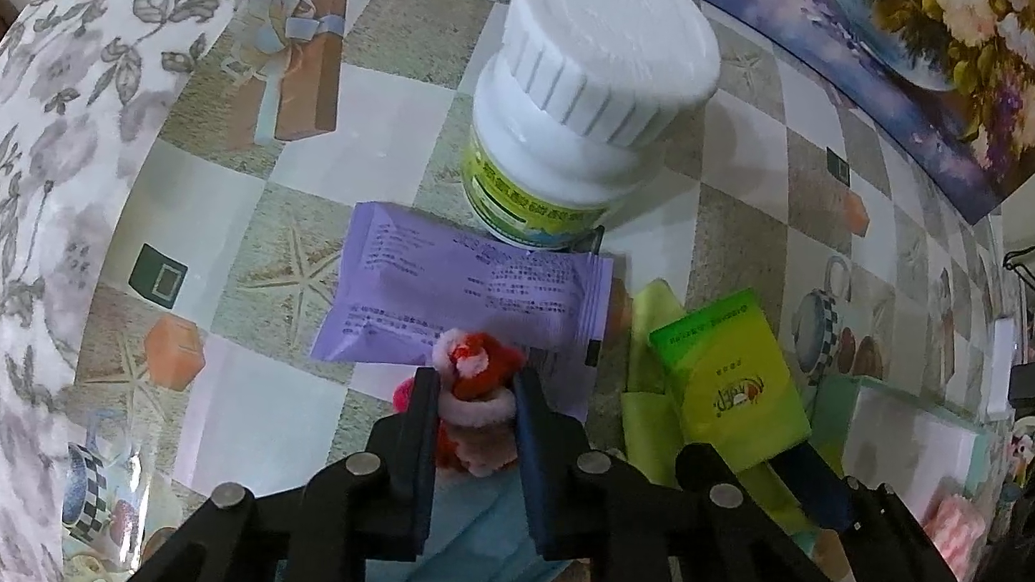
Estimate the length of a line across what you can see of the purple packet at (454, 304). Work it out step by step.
Actual size ≈ 9.9 cm
Endpoints: (339, 278), (602, 339)
Size in pixels = sqrt((602 - 339)^2 + (339 - 278)^2) = 270 px
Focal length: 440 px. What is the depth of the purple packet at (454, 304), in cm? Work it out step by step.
Distance = focal length * actual size / size in pixels = 440 * 9.9 / 270 = 16.1 cm
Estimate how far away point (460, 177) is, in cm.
17.9
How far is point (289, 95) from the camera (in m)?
0.177
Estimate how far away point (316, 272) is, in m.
0.163
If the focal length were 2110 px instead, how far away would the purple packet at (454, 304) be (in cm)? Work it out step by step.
Distance = focal length * actual size / size in pixels = 2110 * 9.9 / 270 = 77.4 cm
